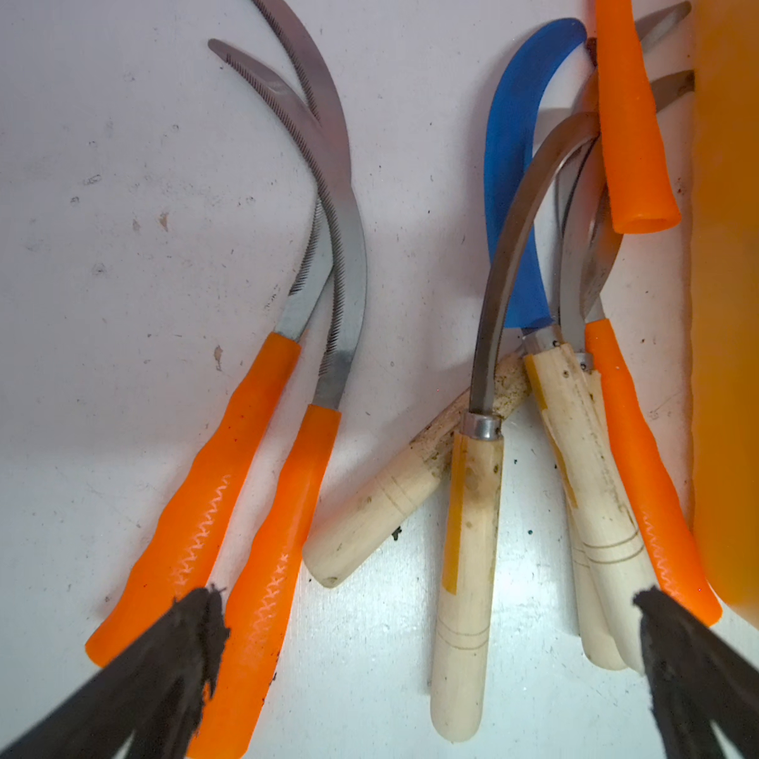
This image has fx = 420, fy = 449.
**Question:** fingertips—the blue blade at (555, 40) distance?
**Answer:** ~24.6 centimeters

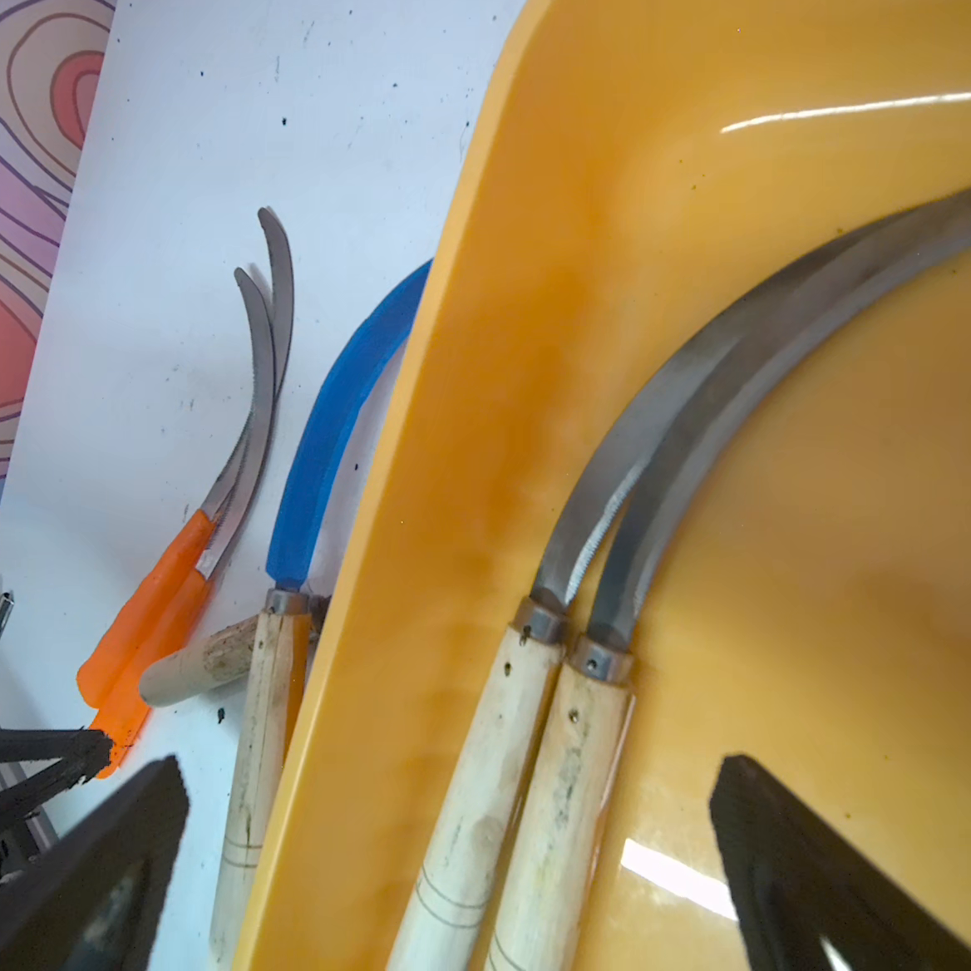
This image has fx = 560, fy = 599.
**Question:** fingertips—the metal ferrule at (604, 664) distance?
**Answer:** ~7.0 centimeters

